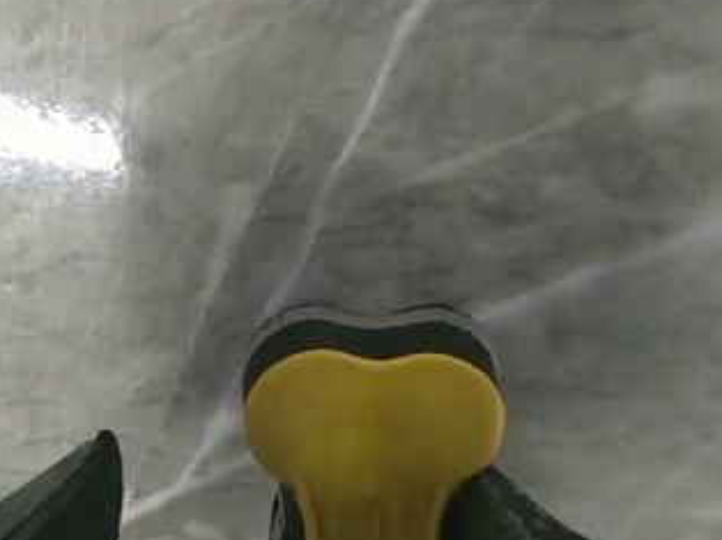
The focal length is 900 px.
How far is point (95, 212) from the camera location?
6.16 inches

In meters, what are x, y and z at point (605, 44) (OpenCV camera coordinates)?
(0.039, -0.035, 0.149)

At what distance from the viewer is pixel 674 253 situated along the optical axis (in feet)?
0.54

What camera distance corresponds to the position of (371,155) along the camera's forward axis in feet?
0.51

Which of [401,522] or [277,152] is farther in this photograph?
[277,152]

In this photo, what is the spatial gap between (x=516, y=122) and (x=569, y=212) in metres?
0.02

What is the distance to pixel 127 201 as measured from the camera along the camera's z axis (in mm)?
156

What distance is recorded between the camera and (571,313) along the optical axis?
0.17m

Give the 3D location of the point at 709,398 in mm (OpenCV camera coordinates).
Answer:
(68, 25, 176)

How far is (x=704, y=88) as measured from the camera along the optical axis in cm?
15.2

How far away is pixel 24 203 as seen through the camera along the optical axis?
15.5cm

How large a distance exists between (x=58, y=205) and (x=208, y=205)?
1.02 inches

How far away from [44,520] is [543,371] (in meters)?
0.10

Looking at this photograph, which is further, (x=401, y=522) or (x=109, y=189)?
(x=109, y=189)

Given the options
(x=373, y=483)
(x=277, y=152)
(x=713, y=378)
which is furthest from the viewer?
(x=713, y=378)

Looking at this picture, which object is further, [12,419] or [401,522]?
[12,419]

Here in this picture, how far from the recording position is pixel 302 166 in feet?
0.51

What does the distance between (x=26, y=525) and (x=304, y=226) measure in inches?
2.89

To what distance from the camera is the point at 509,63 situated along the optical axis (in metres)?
0.15

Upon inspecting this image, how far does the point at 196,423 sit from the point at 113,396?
17mm

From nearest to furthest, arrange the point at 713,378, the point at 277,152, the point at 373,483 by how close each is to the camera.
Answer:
1. the point at 373,483
2. the point at 277,152
3. the point at 713,378

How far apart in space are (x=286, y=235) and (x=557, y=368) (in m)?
0.06

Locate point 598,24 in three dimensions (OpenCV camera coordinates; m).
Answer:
(0.037, -0.038, 0.147)
